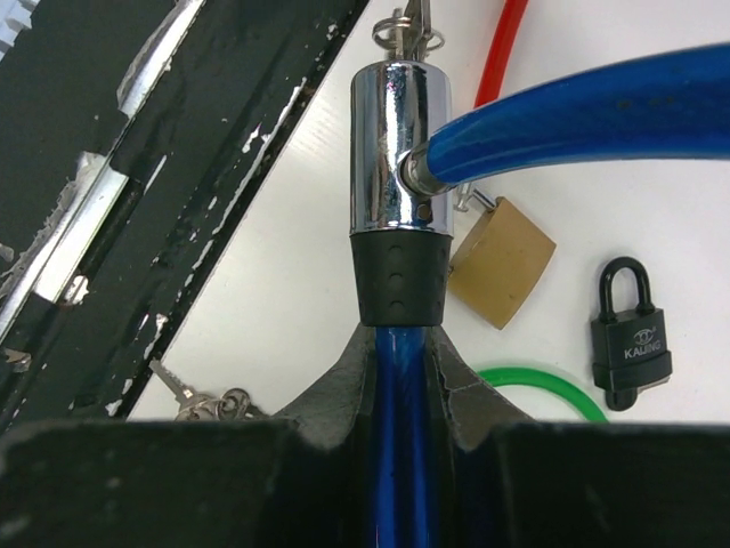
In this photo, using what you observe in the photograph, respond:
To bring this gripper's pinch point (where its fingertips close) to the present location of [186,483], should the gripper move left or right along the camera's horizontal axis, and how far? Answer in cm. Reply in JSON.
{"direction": "left", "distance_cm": 2.4}

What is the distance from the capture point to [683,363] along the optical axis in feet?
1.20

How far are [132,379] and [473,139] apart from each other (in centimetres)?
24.1

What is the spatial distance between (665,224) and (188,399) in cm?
33.8

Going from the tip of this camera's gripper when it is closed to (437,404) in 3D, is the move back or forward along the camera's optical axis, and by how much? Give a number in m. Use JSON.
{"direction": "back", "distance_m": 0.064}

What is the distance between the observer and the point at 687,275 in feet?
1.16

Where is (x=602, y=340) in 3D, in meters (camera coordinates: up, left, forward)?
(-0.045, -0.161, 0.320)

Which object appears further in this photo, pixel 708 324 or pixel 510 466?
pixel 708 324

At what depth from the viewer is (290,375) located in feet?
0.93

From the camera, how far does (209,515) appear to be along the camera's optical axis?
1.26 inches

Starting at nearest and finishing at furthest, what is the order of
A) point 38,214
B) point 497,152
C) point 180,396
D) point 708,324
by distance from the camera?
point 497,152 < point 38,214 < point 180,396 < point 708,324

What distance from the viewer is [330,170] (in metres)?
0.28

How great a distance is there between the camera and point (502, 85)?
0.30m

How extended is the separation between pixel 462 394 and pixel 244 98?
22.0cm

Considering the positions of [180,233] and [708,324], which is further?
[708,324]

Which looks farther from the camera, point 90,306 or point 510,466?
point 90,306

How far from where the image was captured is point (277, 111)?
10.46 inches

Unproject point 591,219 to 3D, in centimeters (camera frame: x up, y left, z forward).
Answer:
(3.7, -15.6, 32.6)

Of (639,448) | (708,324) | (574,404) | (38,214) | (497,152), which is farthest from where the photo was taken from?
(708,324)

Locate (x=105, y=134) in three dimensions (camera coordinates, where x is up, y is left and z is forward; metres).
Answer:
(0.066, 0.122, 0.244)

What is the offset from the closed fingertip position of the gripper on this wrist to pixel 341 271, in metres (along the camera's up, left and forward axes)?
(0.019, 0.025, 0.136)

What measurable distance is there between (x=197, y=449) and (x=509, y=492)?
22mm

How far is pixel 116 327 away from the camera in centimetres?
25.8

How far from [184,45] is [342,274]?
0.14 meters

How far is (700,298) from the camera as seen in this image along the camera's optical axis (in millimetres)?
361

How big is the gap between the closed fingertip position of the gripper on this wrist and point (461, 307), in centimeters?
16.6

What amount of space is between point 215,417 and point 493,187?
210mm
